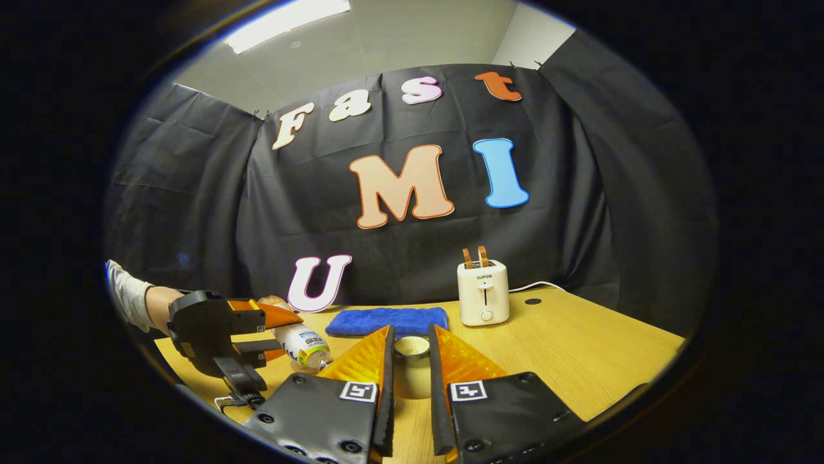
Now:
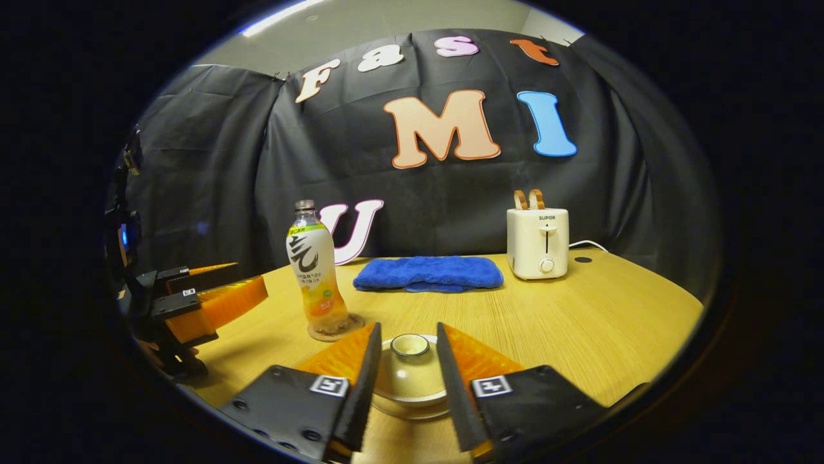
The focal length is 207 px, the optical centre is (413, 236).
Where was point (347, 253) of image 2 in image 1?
[321, 302]
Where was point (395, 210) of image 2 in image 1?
[362, 264]
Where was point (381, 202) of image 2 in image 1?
[349, 257]
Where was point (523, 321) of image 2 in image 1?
hidden
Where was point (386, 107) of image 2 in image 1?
[351, 166]
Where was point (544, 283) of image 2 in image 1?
[486, 329]
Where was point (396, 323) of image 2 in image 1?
hidden
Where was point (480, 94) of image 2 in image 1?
[437, 149]
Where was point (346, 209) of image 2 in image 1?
[318, 262]
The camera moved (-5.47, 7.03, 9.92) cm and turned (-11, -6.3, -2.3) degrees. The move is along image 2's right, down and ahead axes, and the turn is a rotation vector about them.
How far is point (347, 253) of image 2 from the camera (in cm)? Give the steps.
Match in image 1: (321, 302)
Lens distortion: too large to triangulate
Depth ~ 70.2 cm
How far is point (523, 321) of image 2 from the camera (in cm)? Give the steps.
Match in image 1: hidden, so can't triangulate
Depth ~ 25.6 cm
